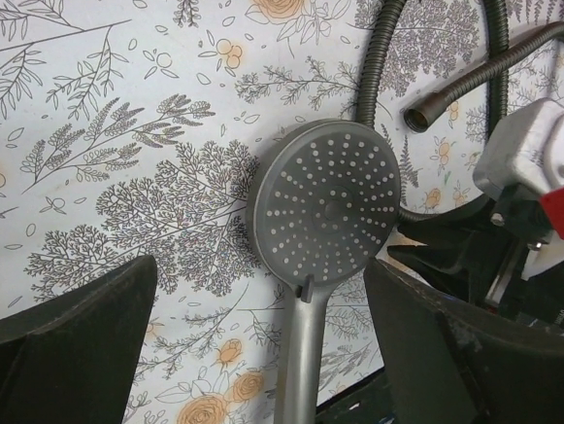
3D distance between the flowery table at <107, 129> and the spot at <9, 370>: 166 mm.
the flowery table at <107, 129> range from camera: 204 mm.
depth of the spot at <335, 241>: 267 mm.
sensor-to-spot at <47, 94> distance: 186 mm.
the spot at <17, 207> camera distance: 191 mm.
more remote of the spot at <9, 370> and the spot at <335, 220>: The spot at <335, 220>.
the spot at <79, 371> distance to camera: 87 mm.
